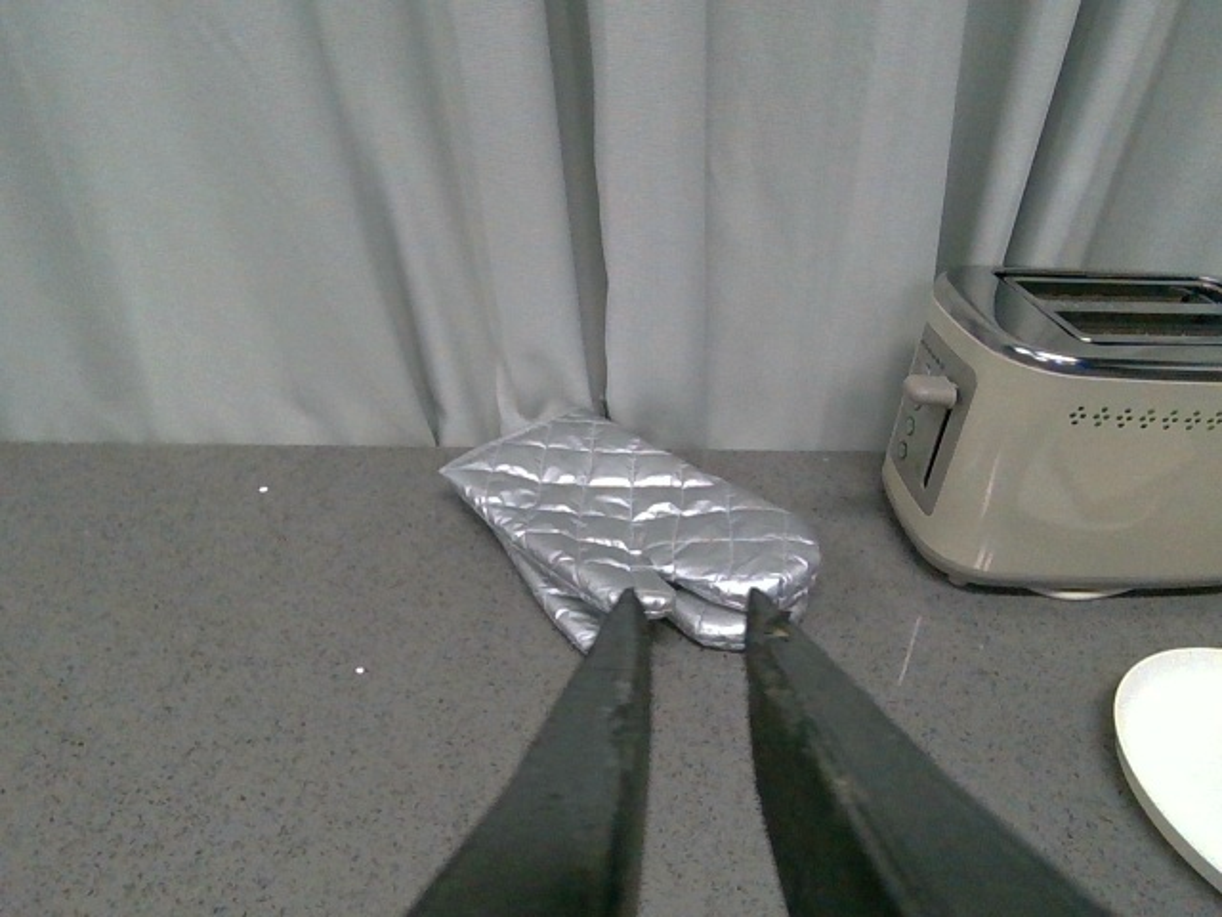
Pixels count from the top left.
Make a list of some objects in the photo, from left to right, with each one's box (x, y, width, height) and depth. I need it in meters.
- white curtain: [0, 0, 1222, 449]; 0.559 m
- silver foil pouch: [441, 411, 380, 240]; 0.557 m
- beige toaster: [882, 267, 340, 331]; 0.451 m
- white plate: [1113, 648, 109, 242]; 0.435 m

